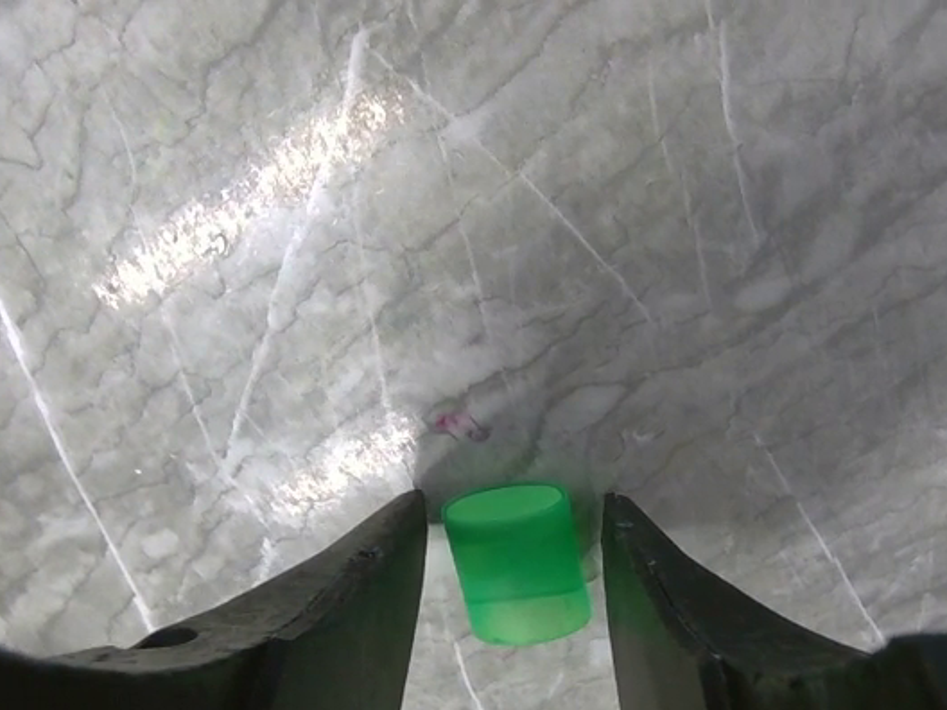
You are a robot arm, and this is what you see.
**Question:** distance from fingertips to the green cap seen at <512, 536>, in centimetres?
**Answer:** About 0.9 cm straight-line.

